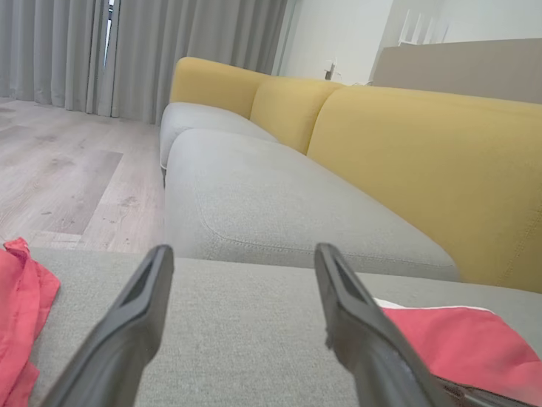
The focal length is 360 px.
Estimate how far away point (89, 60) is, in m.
3.12
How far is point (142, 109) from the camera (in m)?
3.36
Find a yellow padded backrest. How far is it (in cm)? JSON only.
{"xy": [518, 180], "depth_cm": 69.2}
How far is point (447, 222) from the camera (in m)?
0.83
